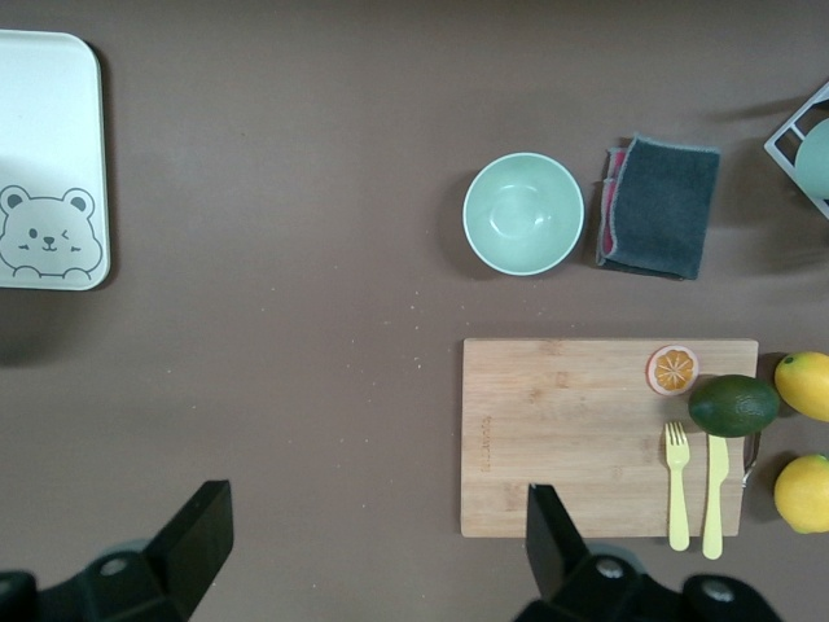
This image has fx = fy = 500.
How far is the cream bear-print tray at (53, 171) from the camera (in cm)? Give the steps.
Actual span ≈ 26.9 cm
Edges: (55, 33), (55, 288)
Span in pixels = 288 - 33 = 255 px
Depth = focal length × actual span / span in pixels = 500 × 26.9 / 255 = 52.7 cm
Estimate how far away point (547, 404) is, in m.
0.567
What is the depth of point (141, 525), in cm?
60.8
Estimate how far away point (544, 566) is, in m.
0.128
